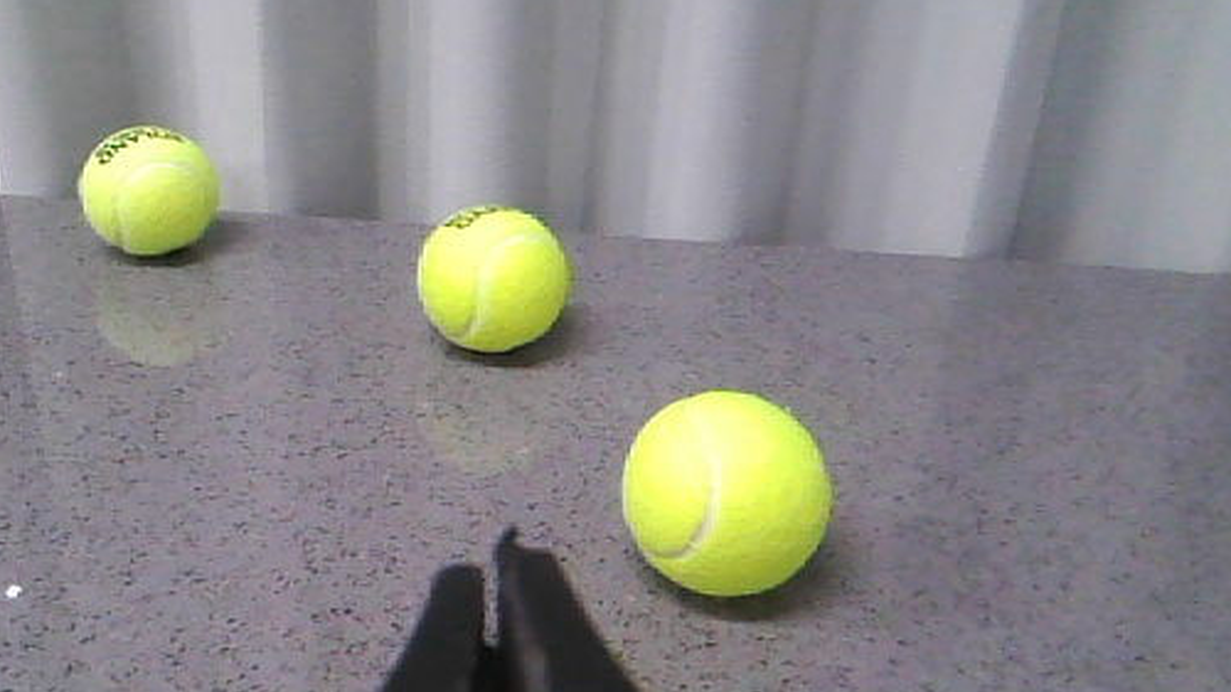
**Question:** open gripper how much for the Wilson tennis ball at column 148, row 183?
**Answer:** 2.7 inches

